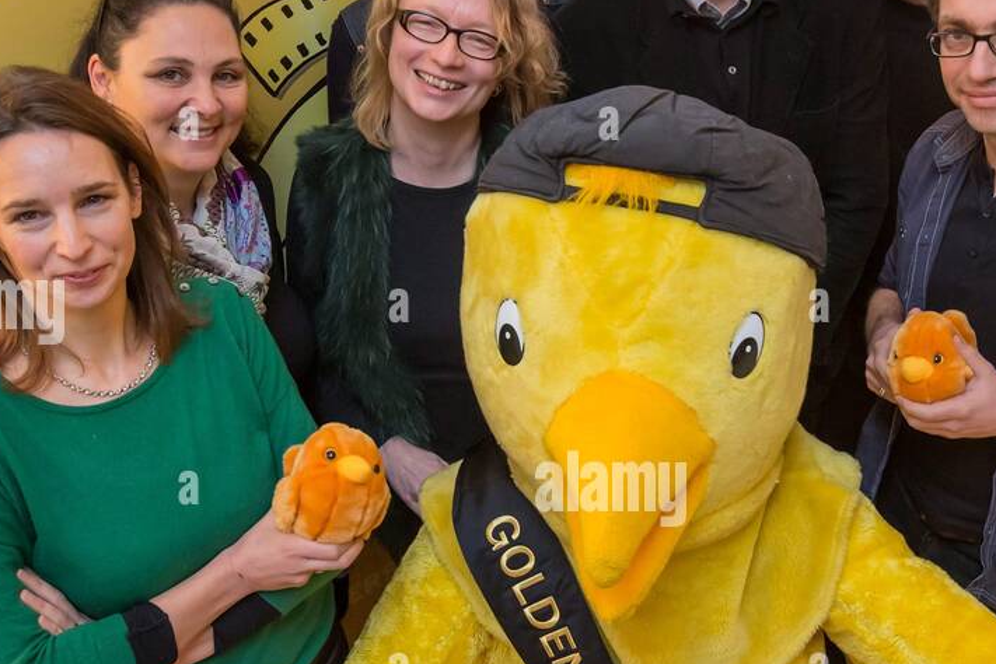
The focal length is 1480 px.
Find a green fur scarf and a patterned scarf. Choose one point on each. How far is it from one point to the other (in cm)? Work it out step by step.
Green fur scarf: at (357, 269), depth ≈ 193.6 cm
Patterned scarf: at (229, 231), depth ≈ 190.3 cm
Difference across the image ≈ 16.5 cm
Depth difference = 193.6 - 190.3 = 3.3 cm
Total distance = sqrt(difference across the image^2 + depth difference^2) = sqrt(16.5^2 + 3.3^2) = 16.8 cm
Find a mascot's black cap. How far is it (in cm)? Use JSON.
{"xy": [671, 150], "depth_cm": 140.6}
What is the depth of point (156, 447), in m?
1.58
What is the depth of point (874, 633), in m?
1.67
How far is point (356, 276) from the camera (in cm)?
193.8
